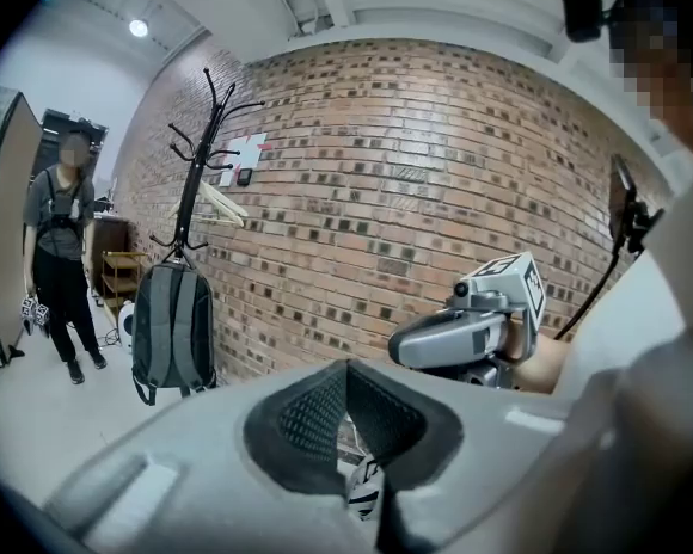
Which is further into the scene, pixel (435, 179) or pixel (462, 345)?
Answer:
Pixel (435, 179)
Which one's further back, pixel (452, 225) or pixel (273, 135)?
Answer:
Pixel (273, 135)
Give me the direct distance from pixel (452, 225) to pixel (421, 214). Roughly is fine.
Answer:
About 5 inches
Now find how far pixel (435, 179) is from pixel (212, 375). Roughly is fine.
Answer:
About 44 inches
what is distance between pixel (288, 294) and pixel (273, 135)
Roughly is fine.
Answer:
About 32 inches
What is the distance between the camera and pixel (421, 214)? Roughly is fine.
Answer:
About 24 inches
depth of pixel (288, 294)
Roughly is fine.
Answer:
About 31 inches
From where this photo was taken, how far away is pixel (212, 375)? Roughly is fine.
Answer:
About 21 inches
